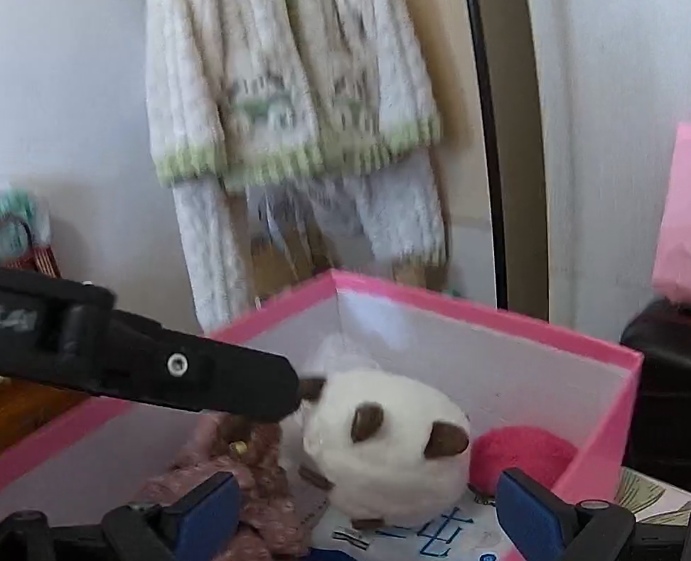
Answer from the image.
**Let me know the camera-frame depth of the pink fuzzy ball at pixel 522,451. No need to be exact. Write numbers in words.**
ten inches

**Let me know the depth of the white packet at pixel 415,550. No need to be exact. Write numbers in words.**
nine inches

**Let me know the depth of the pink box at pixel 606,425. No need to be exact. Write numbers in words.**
seven inches

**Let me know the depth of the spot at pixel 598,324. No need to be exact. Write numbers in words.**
thirty-six inches

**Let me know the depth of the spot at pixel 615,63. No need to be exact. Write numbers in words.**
twenty-eight inches

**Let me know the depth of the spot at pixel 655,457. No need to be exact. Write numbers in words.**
twenty-six inches

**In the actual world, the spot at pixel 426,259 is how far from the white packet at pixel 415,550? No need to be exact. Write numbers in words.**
forty inches

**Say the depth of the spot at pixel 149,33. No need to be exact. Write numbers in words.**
thirty-two inches

